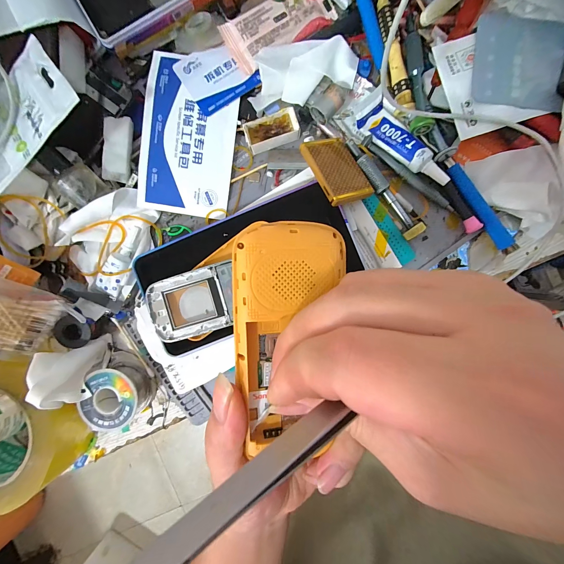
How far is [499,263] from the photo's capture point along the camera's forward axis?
228 mm

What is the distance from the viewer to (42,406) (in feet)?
0.64

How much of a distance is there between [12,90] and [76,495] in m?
1.51

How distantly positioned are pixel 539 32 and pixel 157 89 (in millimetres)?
316

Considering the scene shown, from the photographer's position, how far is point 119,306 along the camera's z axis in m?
0.24

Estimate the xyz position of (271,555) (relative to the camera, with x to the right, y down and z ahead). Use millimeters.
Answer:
(-8, 198, 183)

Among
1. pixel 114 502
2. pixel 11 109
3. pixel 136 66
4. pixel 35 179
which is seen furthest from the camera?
pixel 114 502

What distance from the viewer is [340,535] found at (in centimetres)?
23.1

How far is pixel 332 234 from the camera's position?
0.377ft

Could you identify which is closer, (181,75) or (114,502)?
(181,75)

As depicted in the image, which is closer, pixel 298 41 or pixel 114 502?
pixel 298 41

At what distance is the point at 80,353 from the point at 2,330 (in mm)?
57

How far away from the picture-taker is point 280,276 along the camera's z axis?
0.11m

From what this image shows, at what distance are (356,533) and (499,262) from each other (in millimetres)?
274

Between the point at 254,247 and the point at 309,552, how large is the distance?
0.32m

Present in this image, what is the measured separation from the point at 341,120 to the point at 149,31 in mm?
187

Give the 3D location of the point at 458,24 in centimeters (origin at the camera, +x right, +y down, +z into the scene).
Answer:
(14.7, -21.5, 21.1)

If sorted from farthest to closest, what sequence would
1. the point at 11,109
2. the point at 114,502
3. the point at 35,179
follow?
the point at 114,502 → the point at 35,179 → the point at 11,109

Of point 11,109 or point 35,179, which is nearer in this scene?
point 11,109

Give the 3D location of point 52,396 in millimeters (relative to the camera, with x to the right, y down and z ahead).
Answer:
(-181, 91, 200)

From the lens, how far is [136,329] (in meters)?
0.24

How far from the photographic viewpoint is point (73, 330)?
9.12 inches

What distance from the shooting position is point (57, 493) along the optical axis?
3.424 feet
